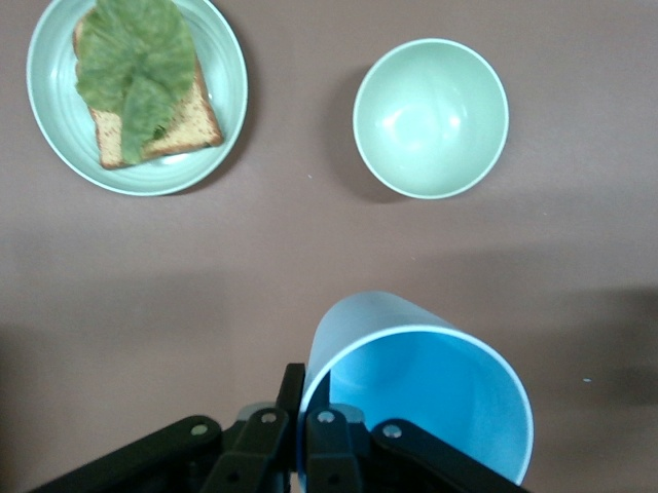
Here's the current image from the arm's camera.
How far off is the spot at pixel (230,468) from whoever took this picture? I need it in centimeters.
~8.9cm
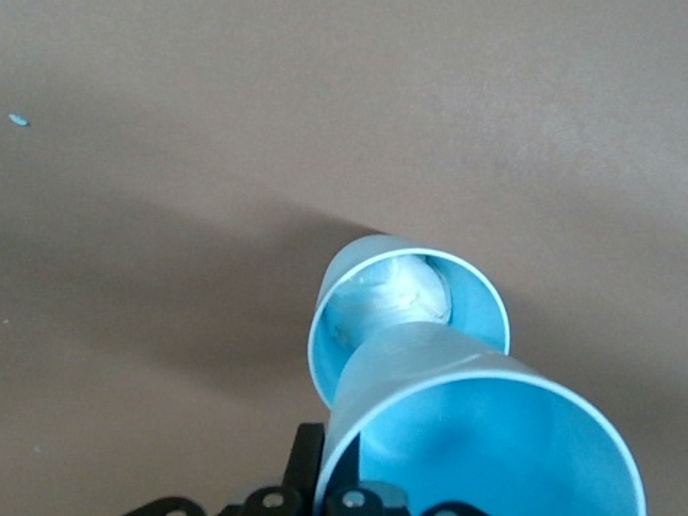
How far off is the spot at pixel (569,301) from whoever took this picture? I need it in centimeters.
~29.6cm
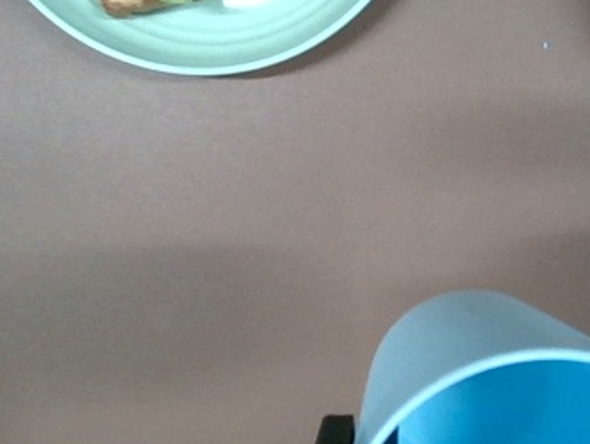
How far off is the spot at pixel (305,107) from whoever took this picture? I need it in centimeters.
~32.8cm
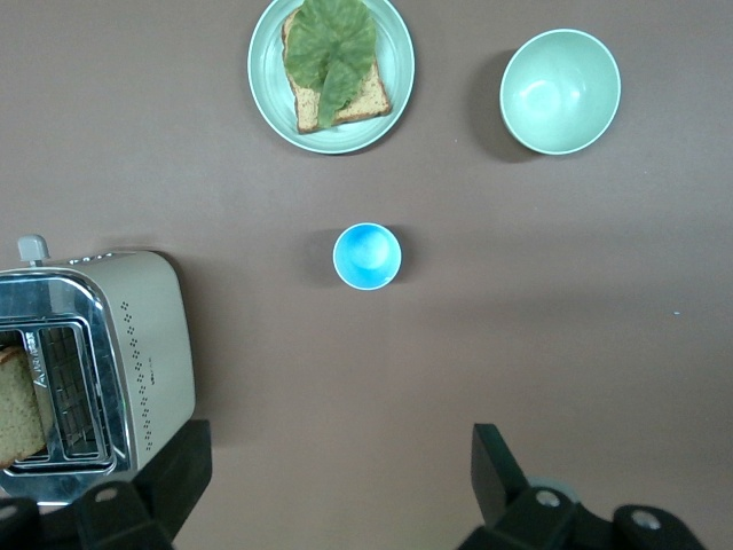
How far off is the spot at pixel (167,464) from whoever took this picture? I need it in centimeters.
~12.0cm
